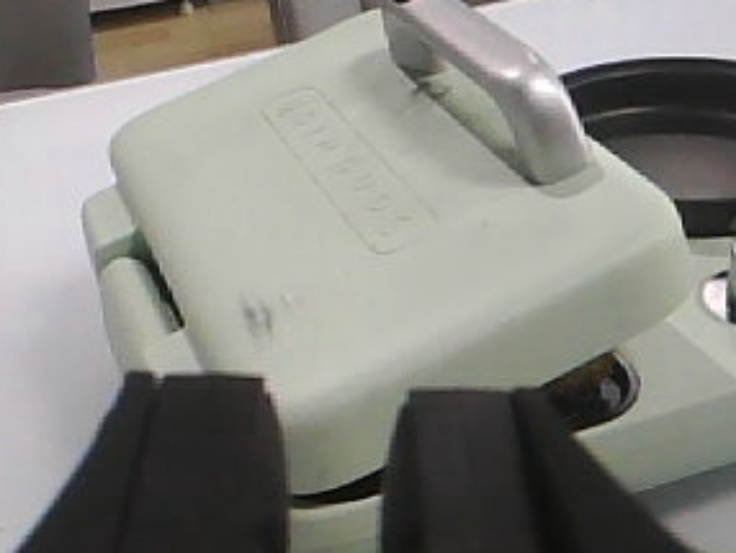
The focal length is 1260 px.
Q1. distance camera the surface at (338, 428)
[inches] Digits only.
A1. 15.5

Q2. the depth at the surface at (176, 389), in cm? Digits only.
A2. 11.0

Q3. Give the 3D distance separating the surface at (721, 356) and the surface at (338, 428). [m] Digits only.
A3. 0.155

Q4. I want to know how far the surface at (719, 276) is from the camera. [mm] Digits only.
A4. 508

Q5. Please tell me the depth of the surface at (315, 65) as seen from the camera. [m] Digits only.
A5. 0.567

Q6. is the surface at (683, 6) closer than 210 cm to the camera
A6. yes

